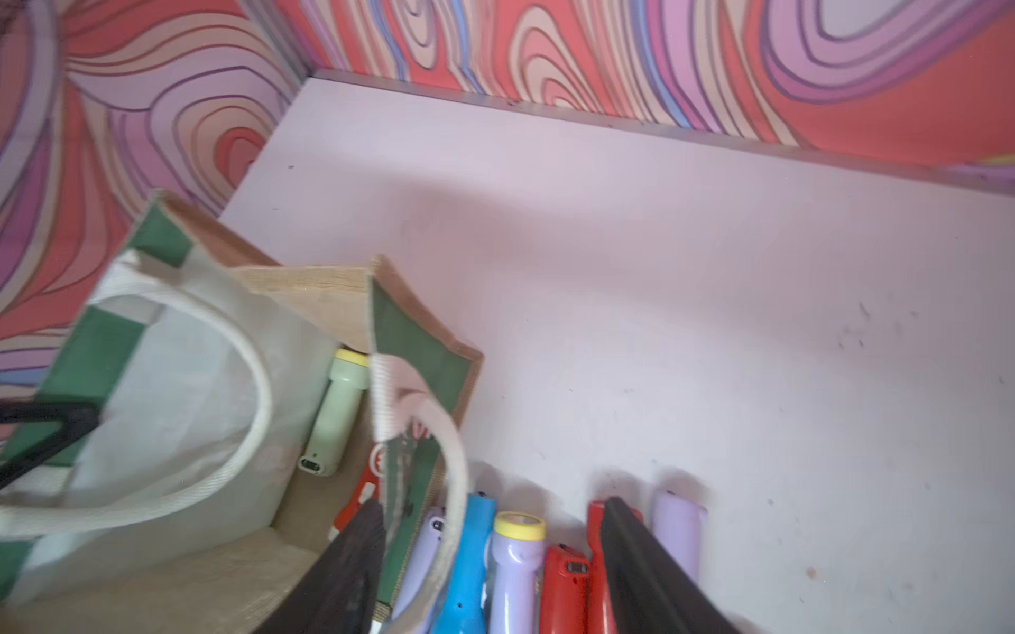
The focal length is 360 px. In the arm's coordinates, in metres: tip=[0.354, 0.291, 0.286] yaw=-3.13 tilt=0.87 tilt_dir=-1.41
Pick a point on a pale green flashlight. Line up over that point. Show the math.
Pale green flashlight: at (334, 418)
Where the gripper would land: (543, 489)
Error right in the picture ≈ -0.214 m
Error up in the picture ≈ 0.062 m
Picture right, in the arm's axes = (cos(yaw), sin(yaw)) = (cos(-3.13), sin(-3.13)) = (-1.000, -0.012)
Picture up, in the arm's axes = (-sin(yaw), cos(yaw)) = (0.012, -1.000)
Move = error right × picture right + error up × picture up = -0.214 × (-1.000, -0.012) + 0.062 × (0.012, -1.000) = (0.215, -0.059) m
Goal = tip + move = (0.354, 0.291) + (0.215, -0.059) = (0.569, 0.232) m
Length of the move = √(0.215² + (-0.059)²) = 0.223 m
Lined up before moving (within 0.02 m)? 0.223 ≥ 0.02, so no
